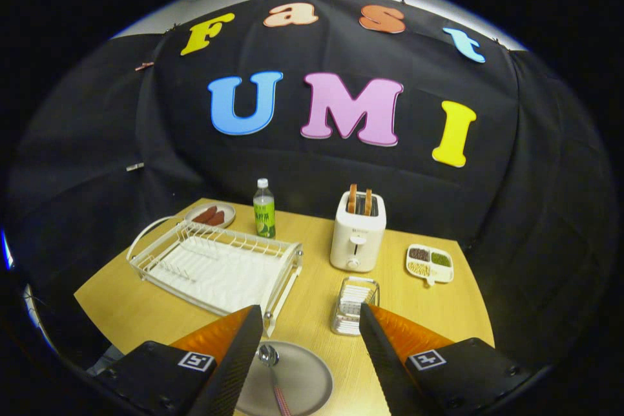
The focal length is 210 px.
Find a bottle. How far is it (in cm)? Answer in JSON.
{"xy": [265, 199], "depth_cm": 54.8}
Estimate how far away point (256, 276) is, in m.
0.473
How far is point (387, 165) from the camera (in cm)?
70.3
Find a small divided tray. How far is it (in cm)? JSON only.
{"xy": [428, 263], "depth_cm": 52.8}
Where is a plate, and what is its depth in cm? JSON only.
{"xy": [224, 207], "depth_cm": 76.1}
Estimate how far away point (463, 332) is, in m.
0.326
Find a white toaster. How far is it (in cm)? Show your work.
Pixel: (359, 228)
Opposite edges: (334, 228), (382, 235)
Span in the image = √((382 - 334)² + (235 - 228)²) = 49 px
Real span ≈ 11.2 cm
Depth = focal length · real span / span in the image = 210 · 11.2 / 49 = 48.0 cm
